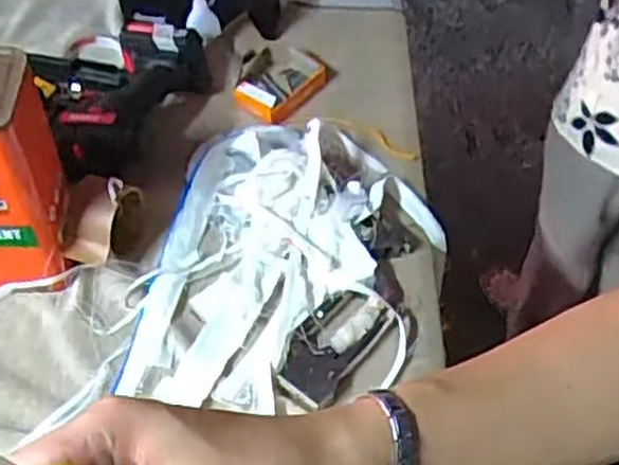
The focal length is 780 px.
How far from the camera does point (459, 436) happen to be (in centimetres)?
33.8

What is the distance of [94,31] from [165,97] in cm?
18.8

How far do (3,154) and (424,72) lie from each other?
1.744 m

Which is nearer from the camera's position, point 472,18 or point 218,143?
point 218,143

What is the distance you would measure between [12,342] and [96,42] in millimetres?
445

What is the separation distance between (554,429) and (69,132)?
2.267ft

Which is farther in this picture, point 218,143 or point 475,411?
point 218,143

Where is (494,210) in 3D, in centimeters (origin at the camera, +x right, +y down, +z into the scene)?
(44.5, -5.1, 186.4)

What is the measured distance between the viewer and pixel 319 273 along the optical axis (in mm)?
833

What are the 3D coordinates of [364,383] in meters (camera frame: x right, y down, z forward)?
(0.056, 0.153, 0.777)

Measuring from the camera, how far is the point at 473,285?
1762 mm

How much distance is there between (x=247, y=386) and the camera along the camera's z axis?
30.29 inches

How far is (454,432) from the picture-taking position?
337mm

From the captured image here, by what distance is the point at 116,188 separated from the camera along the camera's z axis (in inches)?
32.73

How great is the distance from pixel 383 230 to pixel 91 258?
314 millimetres

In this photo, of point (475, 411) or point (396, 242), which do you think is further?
point (396, 242)

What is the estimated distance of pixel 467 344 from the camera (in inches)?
67.20

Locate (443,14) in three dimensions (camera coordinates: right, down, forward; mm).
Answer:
(423, -669, 2501)

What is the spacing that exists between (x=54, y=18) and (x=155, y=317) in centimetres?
50.1

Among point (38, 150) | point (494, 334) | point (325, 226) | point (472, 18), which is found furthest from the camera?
point (472, 18)

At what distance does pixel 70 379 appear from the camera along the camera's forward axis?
77.9 centimetres

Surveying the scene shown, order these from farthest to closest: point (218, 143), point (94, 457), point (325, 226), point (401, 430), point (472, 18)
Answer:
point (472, 18), point (218, 143), point (325, 226), point (401, 430), point (94, 457)

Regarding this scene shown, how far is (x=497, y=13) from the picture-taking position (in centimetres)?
259.4
